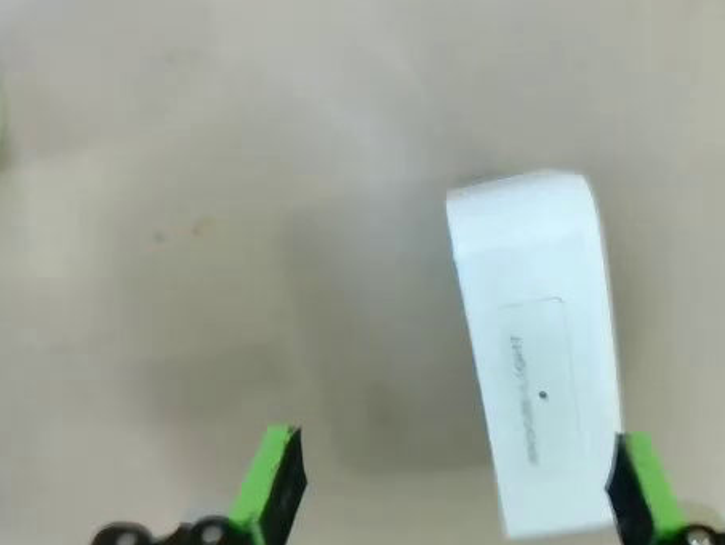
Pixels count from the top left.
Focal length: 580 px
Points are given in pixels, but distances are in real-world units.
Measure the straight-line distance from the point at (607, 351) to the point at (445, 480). 12.7 cm
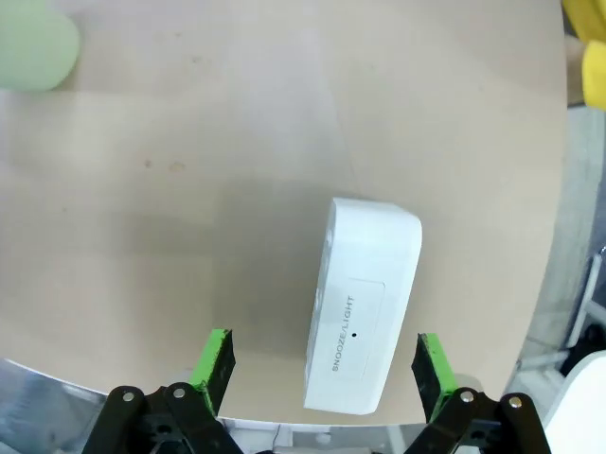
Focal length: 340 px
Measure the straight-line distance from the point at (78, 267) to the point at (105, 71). 16.1 cm
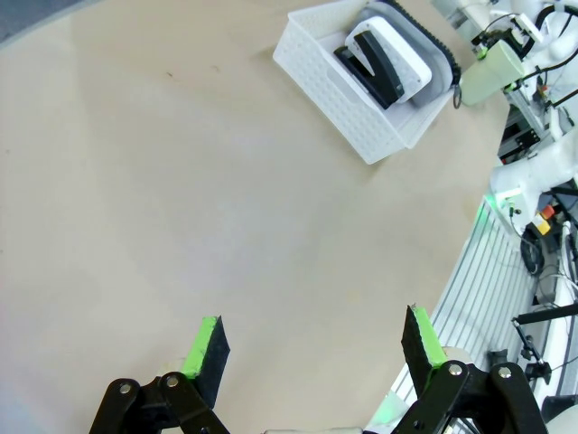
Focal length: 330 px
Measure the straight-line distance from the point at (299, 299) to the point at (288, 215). 8.7 cm
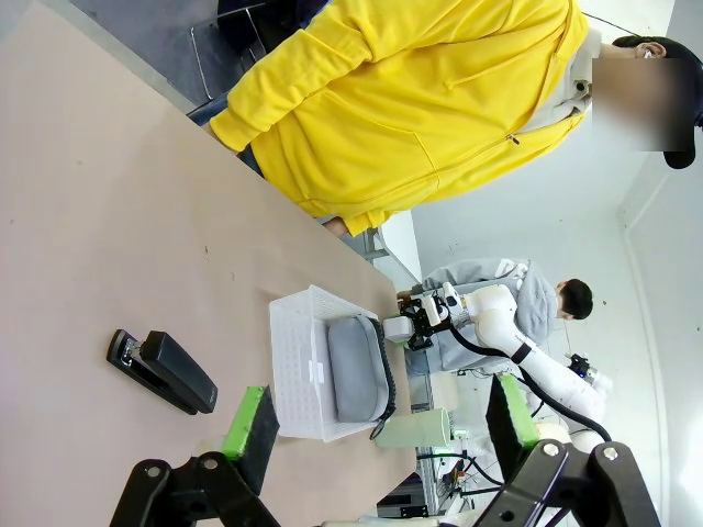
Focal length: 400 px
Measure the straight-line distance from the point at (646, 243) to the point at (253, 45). 333.7 cm
